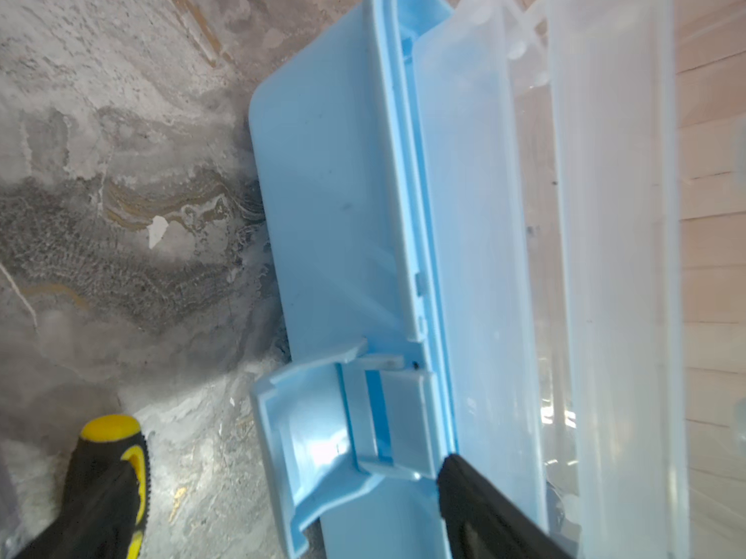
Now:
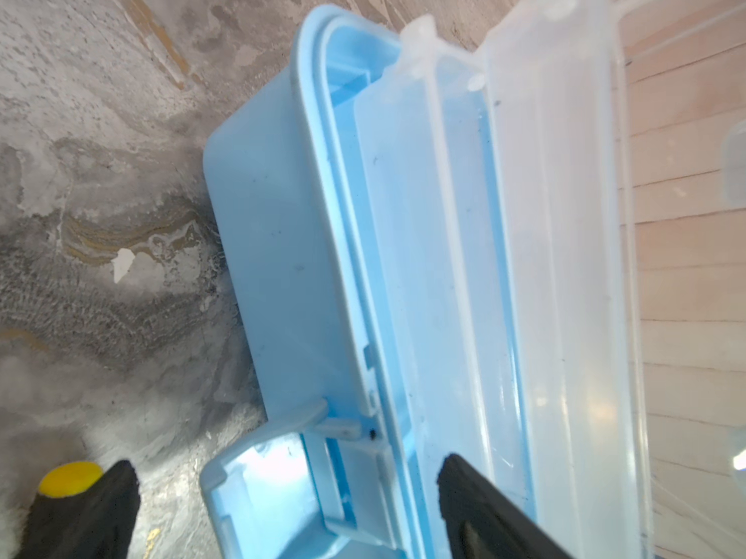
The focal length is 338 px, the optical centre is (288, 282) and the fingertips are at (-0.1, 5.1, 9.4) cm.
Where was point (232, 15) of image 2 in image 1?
out of view
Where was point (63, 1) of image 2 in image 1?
out of view
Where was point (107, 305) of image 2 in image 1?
[142, 269]
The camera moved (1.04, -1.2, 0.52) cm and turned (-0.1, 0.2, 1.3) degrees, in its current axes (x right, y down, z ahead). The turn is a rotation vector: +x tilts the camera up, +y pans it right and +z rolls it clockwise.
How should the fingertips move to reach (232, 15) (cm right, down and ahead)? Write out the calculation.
Same point in image 1: out of view, so can't triangulate
Estimated depth: about 16.8 cm
Right of the camera: about -2.8 cm
Down from the camera: about -12.5 cm
From the fingertips = (right, down, depth) - fingertips = (-2.8, -12.5, 16.8) - (-0.1, 5.1, 9.4) = (-2.7, -17.6, 7.4) cm
Between the fingers? no
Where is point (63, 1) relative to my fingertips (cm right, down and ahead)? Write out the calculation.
Same point in image 1: out of view, so can't triangulate
Estimated depth: about 12.3 cm
Right of the camera: about -8.2 cm
Down from the camera: about -9.6 cm
From the fingertips = (right, down, depth) - fingertips = (-8.2, -9.6, 12.3) - (-0.1, 5.1, 9.4) = (-8.1, -14.7, 2.9) cm
Between the fingers? no
